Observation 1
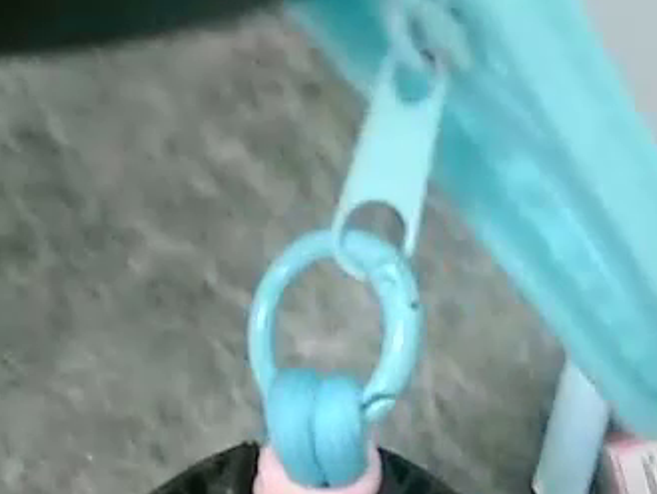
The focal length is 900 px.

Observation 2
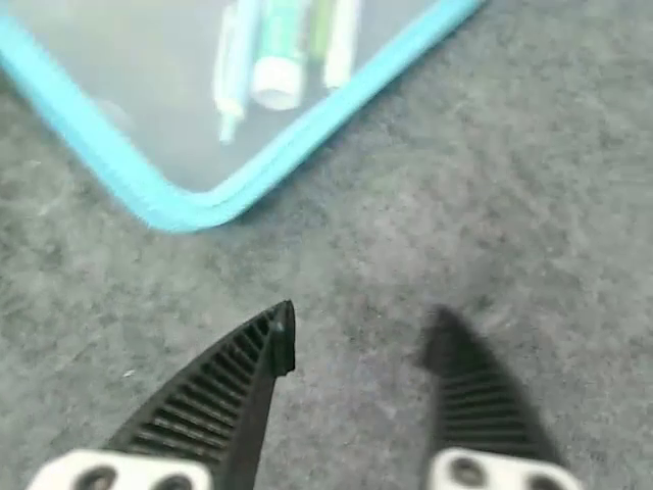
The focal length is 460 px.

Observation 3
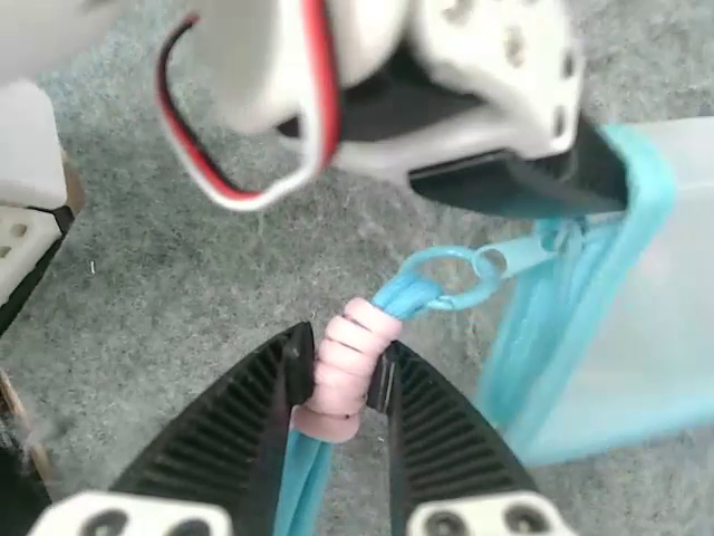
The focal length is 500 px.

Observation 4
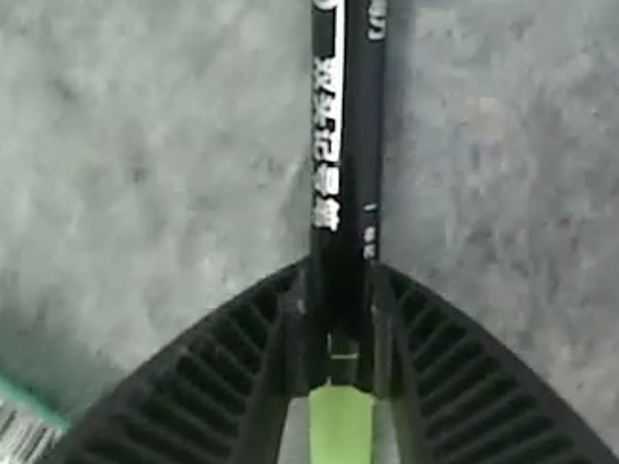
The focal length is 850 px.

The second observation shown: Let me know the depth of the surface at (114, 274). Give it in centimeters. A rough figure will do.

Estimated at 18 cm.

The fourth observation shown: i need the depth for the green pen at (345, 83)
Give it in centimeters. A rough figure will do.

11 cm or so.

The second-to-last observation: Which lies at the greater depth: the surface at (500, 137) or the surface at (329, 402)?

That's the surface at (329, 402).

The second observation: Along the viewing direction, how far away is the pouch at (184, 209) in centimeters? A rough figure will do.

That's 18 cm.

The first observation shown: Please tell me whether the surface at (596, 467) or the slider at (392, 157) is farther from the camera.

The surface at (596, 467) is farther.

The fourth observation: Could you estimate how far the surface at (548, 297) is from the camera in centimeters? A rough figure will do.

13 cm.

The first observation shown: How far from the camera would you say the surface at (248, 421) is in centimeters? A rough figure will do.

Around 18 cm.

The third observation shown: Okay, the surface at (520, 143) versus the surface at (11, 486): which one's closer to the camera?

It's the surface at (520, 143).

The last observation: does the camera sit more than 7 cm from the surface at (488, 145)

yes

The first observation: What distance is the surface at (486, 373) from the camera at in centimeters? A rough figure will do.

About 19 cm.

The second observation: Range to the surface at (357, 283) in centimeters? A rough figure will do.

Around 19 cm.

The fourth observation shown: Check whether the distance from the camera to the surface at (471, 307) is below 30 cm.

yes

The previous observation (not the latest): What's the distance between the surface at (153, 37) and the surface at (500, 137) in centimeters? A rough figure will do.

That's roughly 18 cm.

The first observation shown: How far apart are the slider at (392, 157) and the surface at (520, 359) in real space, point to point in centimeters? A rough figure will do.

My estimate is 10 cm.

